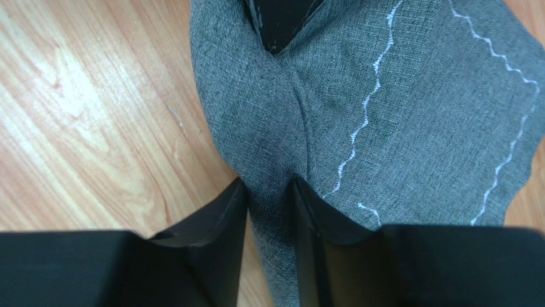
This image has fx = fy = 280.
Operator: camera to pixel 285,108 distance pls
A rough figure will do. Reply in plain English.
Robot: Around 14 cm.
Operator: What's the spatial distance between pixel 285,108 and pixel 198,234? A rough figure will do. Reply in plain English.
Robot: Estimated: 8 cm.
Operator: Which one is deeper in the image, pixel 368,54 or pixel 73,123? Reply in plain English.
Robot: Pixel 368,54.
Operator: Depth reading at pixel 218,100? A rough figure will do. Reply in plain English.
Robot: Depth: 12 cm.
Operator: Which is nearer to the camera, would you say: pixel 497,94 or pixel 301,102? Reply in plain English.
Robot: The closer one is pixel 301,102.
